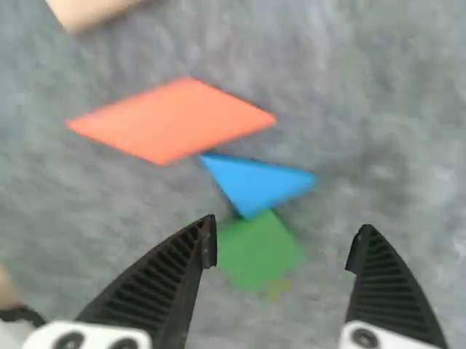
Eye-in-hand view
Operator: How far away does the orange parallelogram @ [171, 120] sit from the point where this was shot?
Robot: 12.8 cm
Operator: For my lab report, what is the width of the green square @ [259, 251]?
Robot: 3.5 cm
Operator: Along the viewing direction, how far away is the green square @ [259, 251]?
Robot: 15.5 cm
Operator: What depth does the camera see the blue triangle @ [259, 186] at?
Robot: 14.4 cm
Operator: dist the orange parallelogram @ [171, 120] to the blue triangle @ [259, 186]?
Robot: 4.7 cm
